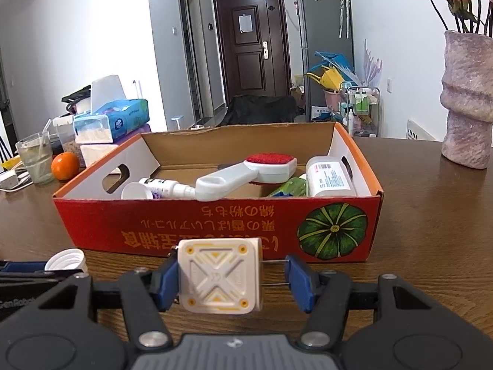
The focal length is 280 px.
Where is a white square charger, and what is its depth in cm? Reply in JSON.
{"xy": [220, 276], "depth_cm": 11.9}
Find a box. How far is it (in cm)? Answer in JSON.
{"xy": [220, 226], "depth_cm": 23.1}
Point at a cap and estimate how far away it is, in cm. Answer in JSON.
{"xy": [66, 259], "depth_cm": 20.2}
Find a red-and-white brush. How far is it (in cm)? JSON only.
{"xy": [246, 174], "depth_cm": 26.2}
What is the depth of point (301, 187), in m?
0.31
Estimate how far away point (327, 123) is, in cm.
38.9
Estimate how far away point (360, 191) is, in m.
0.24
